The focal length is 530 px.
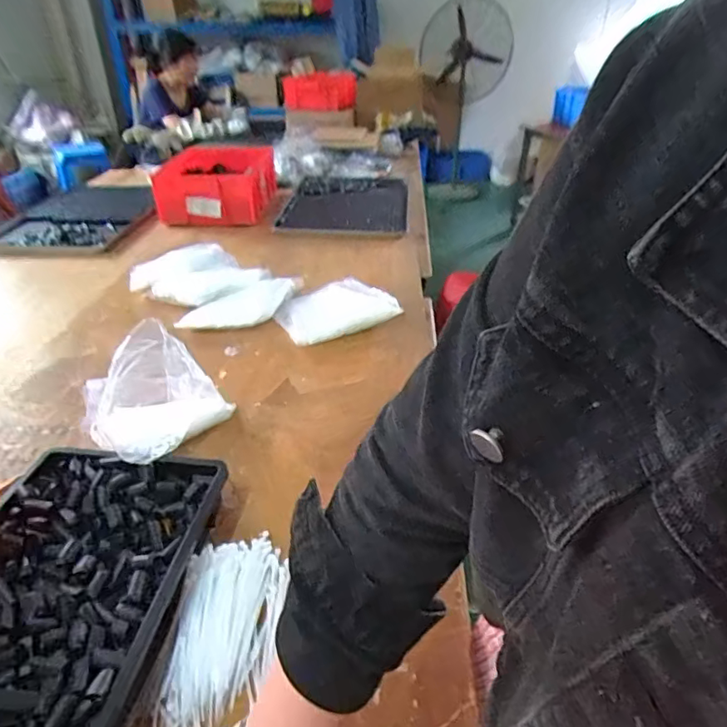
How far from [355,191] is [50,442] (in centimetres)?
154.5

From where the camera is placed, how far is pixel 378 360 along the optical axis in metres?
0.980

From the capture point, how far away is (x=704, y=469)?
0.147 m

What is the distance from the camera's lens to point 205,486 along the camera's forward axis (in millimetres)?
643

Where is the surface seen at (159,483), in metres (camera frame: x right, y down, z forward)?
(-0.249, 0.146, 0.648)

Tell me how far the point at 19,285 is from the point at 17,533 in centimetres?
102.0

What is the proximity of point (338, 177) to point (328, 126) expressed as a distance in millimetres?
668

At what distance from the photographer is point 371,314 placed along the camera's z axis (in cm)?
107.2

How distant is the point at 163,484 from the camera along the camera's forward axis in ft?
2.127

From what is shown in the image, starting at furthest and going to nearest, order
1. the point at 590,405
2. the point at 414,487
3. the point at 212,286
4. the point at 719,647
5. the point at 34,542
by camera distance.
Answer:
the point at 212,286 > the point at 34,542 > the point at 414,487 > the point at 590,405 > the point at 719,647

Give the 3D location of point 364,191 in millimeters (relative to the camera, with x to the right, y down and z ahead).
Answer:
(5, -668, 2071)

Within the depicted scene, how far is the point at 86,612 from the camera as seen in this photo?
50.5 cm

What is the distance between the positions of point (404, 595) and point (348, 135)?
2.633 m

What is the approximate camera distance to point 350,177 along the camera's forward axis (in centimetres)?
212.6

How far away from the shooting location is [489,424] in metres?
0.219

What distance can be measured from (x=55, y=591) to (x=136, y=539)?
9.1 cm

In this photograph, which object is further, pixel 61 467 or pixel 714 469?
pixel 61 467

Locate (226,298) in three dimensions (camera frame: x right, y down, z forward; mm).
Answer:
(-295, -141, 1146)

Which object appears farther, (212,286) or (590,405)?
(212,286)

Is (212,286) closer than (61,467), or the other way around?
(61,467)

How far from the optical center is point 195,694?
0.488 m

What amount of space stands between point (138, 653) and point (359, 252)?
3.933 ft

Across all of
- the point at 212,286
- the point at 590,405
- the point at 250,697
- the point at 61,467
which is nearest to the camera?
the point at 590,405
